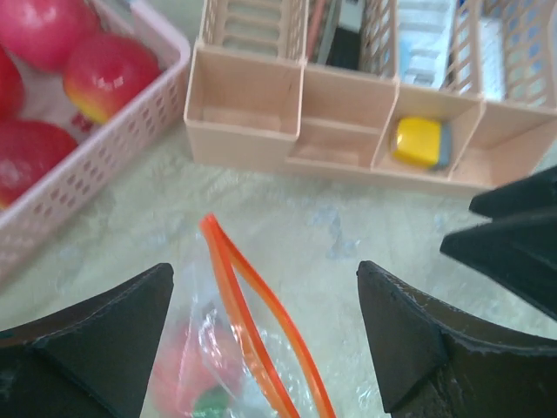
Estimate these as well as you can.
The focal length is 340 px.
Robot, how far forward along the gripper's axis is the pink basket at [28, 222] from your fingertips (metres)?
about 0.075 metres
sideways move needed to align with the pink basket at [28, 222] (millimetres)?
173 millimetres left
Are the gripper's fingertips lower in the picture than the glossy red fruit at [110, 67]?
yes
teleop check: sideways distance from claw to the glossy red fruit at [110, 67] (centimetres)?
12.3 centimetres left
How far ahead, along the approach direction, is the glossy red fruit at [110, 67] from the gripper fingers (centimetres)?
about 17.4 centimetres
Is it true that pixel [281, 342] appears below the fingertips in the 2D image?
yes
